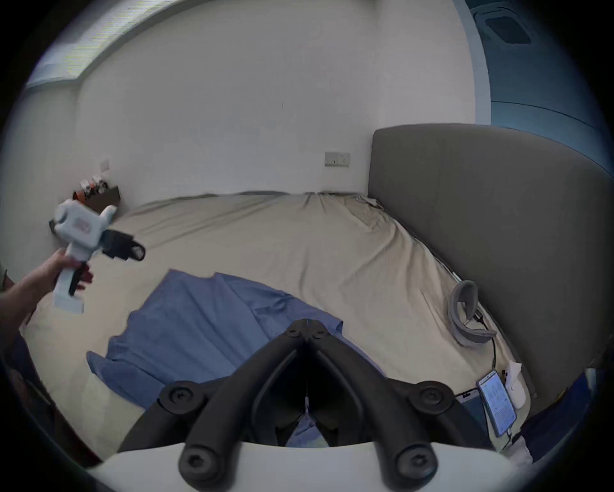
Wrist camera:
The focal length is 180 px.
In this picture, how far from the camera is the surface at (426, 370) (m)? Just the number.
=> 0.244
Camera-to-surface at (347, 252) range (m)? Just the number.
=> 0.598
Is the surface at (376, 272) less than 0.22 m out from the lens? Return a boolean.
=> False
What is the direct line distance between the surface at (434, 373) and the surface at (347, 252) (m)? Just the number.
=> 0.441
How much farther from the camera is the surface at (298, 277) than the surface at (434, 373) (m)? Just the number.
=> 0.254
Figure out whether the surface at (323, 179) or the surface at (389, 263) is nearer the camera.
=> surface at (389, 263)
